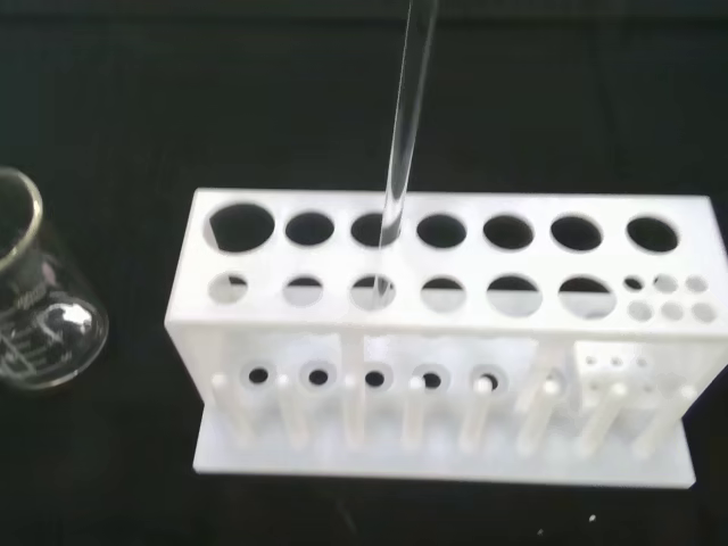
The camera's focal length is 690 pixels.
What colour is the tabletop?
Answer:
Black
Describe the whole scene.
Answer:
A white rack with rows of round holes and a line of upright pegs stands on a dark surface. A clear, thin rod or tube slants up from the rack. A clear glass beaker is partly visible at the left edge.
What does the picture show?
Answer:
It shows lab equipment on a dark surface, seen from above.
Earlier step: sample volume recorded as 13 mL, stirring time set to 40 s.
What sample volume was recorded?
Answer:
13 mL
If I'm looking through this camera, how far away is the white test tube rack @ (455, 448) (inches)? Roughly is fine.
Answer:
13 inches
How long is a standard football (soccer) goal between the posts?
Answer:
About 7.32 metres
